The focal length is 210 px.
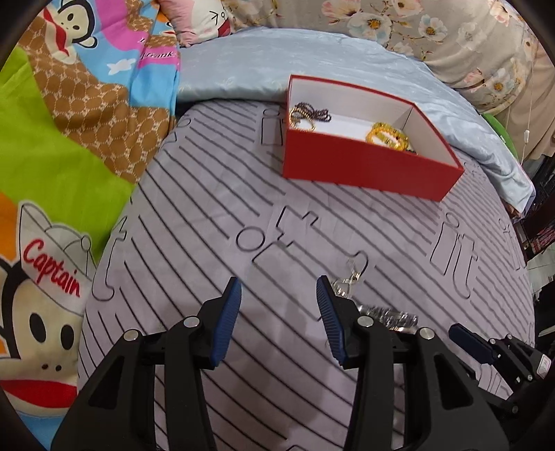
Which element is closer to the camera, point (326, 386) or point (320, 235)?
point (326, 386)

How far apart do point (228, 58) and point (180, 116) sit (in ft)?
0.746

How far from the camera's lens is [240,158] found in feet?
0.817

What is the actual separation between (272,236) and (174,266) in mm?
93

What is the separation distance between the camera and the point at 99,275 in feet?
0.509

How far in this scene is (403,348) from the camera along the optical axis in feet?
0.200

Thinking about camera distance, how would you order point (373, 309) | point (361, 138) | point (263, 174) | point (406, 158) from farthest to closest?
point (361, 138)
point (263, 174)
point (406, 158)
point (373, 309)

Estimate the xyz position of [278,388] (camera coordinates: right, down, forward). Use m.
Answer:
(0.001, 0.123, 0.128)

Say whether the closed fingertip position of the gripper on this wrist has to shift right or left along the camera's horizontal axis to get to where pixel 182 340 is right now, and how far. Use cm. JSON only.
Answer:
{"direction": "left", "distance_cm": 3.4}

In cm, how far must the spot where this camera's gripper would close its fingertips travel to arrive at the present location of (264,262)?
5.2

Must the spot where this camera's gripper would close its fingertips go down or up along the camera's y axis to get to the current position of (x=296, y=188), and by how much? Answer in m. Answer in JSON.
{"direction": "up", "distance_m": 0.074}

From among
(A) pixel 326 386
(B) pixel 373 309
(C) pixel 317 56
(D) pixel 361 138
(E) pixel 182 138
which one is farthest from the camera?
(C) pixel 317 56

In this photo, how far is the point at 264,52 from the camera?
0.439 m

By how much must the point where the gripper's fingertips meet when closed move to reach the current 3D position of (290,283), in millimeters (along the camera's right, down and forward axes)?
(11, 14, 43)

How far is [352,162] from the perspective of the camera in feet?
0.674

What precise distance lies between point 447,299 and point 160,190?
0.343m

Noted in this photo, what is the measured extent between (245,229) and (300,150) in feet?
0.308

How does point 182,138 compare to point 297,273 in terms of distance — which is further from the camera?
point 182,138

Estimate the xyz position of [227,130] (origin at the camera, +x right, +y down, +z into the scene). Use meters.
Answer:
(-0.072, -0.137, 0.281)

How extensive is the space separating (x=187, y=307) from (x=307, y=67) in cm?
49.8

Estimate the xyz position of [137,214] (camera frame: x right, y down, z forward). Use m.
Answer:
(-0.150, -0.012, 0.194)

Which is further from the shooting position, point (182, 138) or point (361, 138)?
point (361, 138)

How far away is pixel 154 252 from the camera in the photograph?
0.573 ft

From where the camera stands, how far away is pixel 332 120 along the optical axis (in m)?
0.316

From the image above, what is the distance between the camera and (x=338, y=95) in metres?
0.300

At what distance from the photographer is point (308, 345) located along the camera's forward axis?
148 mm

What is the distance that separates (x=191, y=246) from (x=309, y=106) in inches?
11.44
